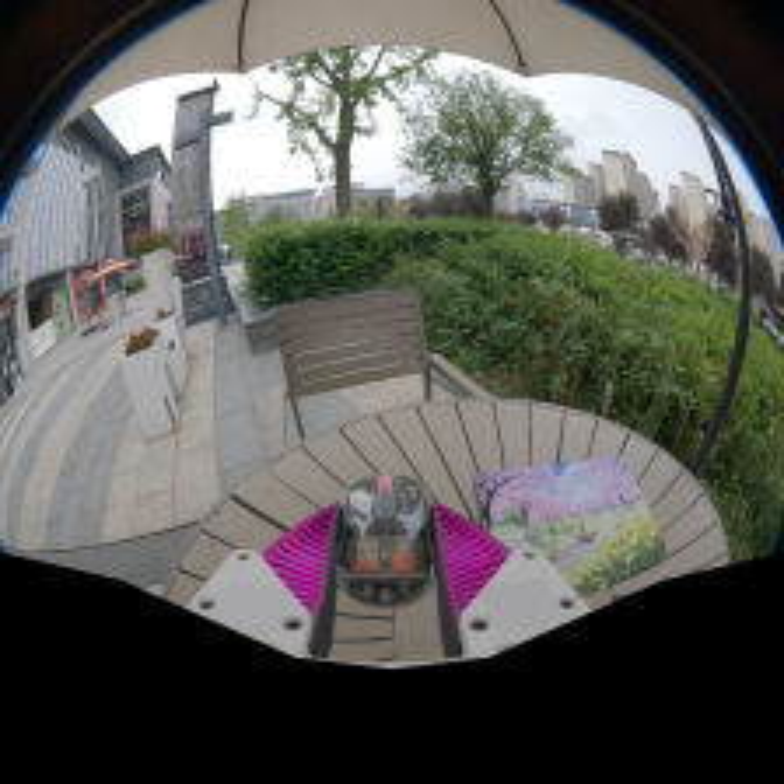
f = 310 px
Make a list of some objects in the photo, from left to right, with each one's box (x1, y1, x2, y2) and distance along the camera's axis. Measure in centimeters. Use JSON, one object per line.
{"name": "white planter", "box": [122, 336, 178, 438], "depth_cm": 164.7}
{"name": "white planter", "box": [140, 248, 175, 312], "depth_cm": 351.8}
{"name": "white planter", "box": [150, 315, 189, 396], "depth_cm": 234.4}
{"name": "green tree", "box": [220, 192, 248, 252], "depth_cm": 404.7}
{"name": "brown slatted chair", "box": [276, 290, 486, 438], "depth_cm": 100.8}
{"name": "colorful floral placemat", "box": [476, 458, 665, 595], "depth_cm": 31.6}

